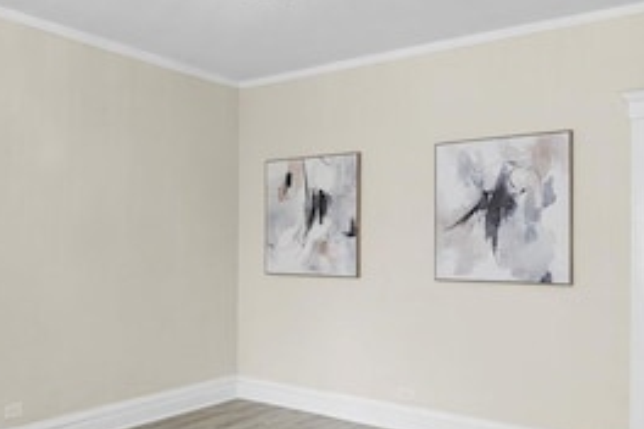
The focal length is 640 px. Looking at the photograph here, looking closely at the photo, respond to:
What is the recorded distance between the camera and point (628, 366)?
4.21 meters

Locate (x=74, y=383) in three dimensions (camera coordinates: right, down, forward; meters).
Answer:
(-1.72, 1.18, 4.16)

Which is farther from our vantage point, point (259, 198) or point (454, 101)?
point (259, 198)

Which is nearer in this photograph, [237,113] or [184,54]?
[184,54]

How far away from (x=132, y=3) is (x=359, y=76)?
6.62 feet

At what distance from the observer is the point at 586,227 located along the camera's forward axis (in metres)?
4.39

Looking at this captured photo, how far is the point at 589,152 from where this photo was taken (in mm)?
4402

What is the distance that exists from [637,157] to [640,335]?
1.05 meters

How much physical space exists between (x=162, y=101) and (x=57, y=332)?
2.01 metres

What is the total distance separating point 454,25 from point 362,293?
2047 millimetres

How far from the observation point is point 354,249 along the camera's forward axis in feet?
17.0

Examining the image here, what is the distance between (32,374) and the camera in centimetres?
388

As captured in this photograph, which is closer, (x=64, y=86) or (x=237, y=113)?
(x=64, y=86)

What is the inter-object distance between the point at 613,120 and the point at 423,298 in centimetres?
165

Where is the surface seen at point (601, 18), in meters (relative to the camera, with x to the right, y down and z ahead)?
(1.64, -1.19, 4.39)

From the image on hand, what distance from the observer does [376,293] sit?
16.7 feet

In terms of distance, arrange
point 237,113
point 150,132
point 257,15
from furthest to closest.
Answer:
point 237,113 > point 150,132 > point 257,15

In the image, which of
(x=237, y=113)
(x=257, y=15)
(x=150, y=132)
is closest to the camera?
(x=257, y=15)

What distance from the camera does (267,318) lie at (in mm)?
5595

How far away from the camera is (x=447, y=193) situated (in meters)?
4.81

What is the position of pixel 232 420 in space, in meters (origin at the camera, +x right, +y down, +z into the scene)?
(-0.72, 1.62, 4.92)

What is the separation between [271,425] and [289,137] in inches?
93.6

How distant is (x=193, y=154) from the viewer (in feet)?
17.4
